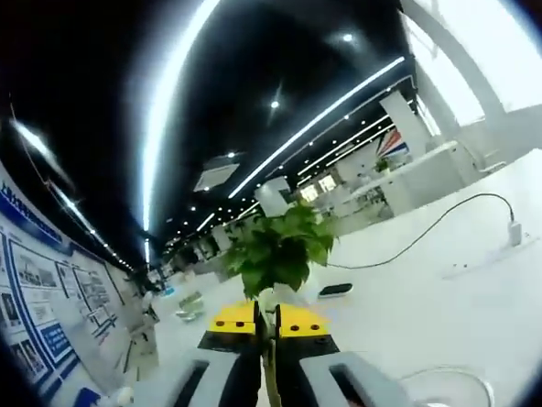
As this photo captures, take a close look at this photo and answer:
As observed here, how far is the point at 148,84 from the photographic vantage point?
151.3 centimetres

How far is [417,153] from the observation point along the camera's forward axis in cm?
367.5

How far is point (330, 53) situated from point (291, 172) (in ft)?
11.37

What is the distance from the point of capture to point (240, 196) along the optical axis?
534.7 cm

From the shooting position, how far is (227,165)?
3.92 metres

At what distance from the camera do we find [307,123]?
388.7 cm

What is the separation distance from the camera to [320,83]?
2.87 metres

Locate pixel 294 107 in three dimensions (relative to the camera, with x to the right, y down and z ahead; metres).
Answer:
(0.420, -1.780, 3.266)

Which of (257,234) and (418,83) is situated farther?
(418,83)

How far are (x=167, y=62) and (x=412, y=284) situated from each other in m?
2.43

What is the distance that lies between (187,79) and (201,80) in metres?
0.20

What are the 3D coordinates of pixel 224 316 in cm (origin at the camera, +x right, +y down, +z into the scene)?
(-2.4, 5.7, 8.4)

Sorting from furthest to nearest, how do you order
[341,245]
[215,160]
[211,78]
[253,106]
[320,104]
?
[215,160] > [320,104] > [253,106] > [211,78] > [341,245]

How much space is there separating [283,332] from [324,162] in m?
5.46

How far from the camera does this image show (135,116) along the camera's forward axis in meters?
1.79

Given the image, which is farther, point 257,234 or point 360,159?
point 360,159

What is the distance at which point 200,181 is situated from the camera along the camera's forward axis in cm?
394.8

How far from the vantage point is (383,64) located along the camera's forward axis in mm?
2573

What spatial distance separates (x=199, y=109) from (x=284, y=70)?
1.34 metres

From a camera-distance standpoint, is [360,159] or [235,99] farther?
[360,159]

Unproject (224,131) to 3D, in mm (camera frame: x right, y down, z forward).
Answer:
(-796, -1238, 3105)

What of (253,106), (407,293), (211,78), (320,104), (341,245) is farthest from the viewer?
(320,104)

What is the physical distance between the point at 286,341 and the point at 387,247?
28.30 inches
